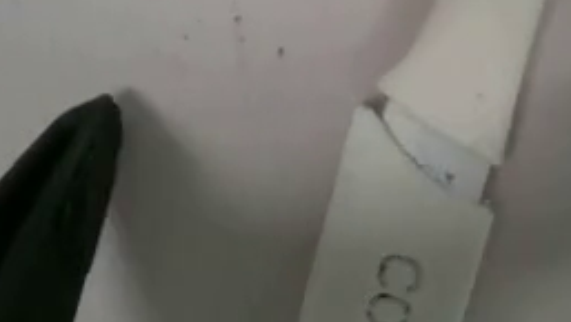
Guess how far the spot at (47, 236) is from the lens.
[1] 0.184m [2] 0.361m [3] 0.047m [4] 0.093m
4
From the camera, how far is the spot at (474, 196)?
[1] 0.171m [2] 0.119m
2
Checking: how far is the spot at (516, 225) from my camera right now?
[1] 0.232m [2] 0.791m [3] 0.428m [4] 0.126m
4
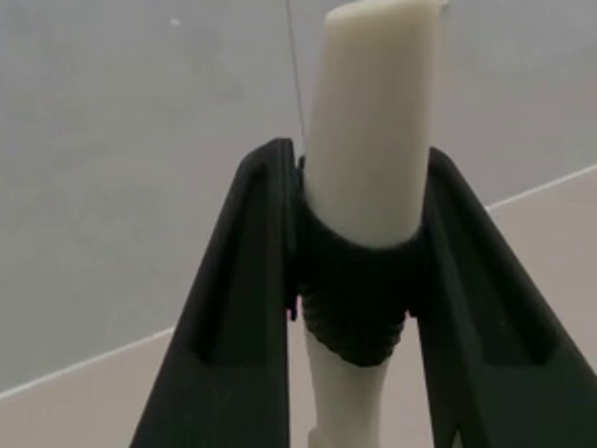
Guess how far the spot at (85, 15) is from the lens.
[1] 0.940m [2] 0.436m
2
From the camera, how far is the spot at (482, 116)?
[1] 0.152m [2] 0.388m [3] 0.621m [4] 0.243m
3
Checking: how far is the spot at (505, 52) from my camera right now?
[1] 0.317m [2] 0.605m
2
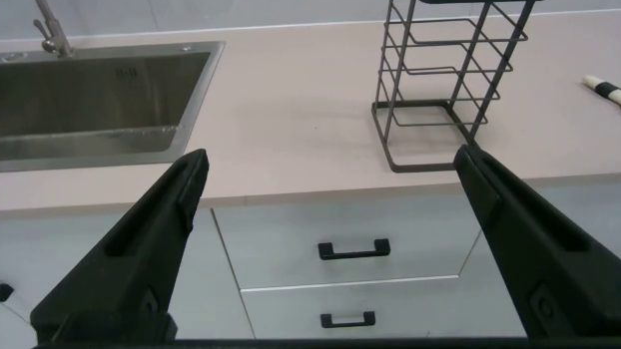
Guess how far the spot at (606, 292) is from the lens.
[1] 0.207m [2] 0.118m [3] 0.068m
3
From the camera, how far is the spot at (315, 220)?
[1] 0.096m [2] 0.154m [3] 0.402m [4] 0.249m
3
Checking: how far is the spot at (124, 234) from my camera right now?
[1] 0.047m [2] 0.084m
2
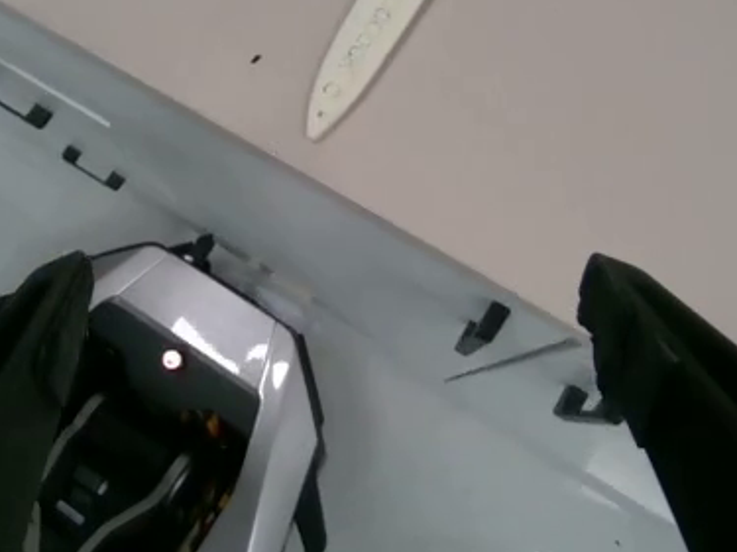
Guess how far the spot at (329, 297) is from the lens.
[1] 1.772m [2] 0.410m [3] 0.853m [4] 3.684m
3
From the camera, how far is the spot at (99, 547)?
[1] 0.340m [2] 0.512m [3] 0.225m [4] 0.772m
4
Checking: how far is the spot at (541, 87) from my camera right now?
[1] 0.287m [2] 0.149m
1
